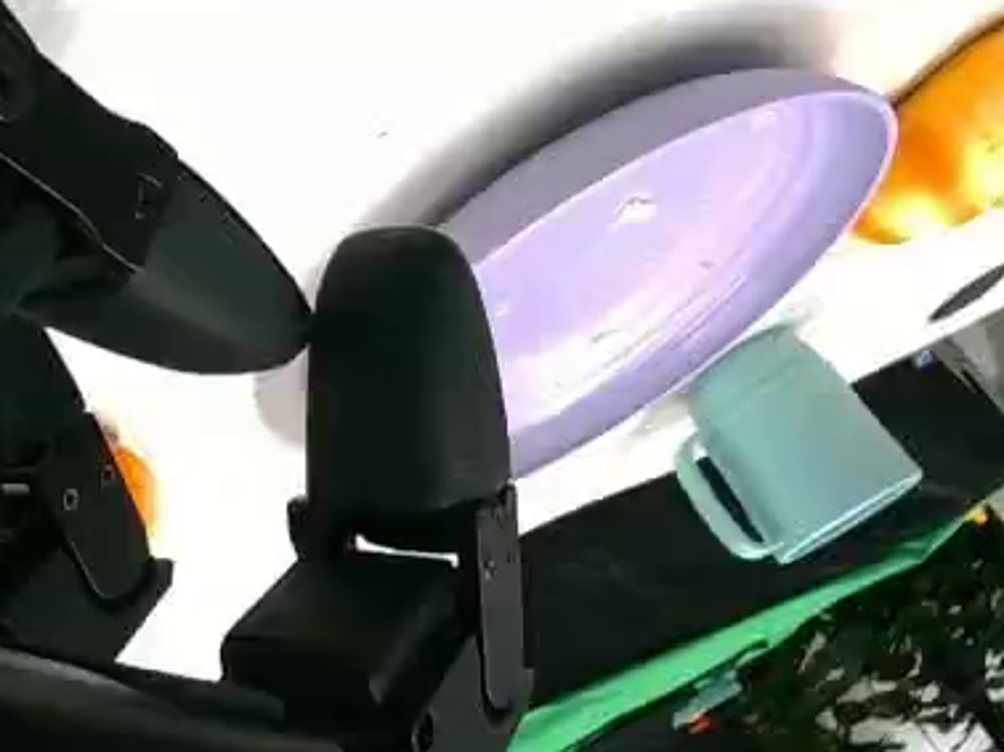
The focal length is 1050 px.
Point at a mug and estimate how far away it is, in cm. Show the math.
Pixel: (795, 453)
Edge pixels: (699, 517), (855, 392)
Apparent size = √((855 − 699)² + (517 − 392)²) = 200 px
Physical size ≈ 9.3 cm
Depth = focal length × physical size / apparent size = 1050 × 9.3 / 200 = 48.8 cm
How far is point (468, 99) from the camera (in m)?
0.222
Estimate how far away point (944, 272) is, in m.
0.573
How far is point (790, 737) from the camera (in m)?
3.894
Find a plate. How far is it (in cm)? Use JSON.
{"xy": [660, 237], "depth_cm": 32.7}
